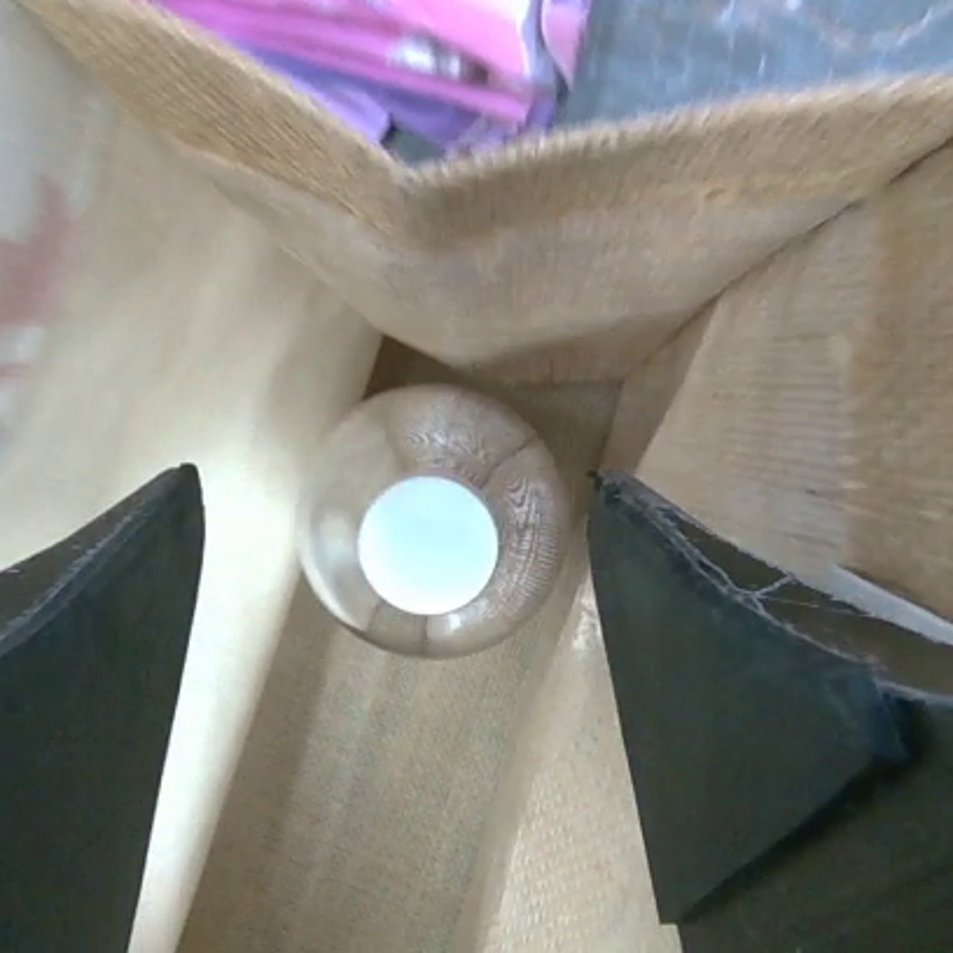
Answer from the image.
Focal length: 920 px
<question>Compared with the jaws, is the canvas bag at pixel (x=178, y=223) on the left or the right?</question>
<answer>left</answer>
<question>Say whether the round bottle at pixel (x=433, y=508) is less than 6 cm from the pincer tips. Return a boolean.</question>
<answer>true</answer>
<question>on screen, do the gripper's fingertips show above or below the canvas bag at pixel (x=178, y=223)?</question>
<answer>below</answer>
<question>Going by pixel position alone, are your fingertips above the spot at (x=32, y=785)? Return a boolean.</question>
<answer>true</answer>
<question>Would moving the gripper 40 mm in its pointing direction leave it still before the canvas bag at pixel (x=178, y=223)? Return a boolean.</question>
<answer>true</answer>
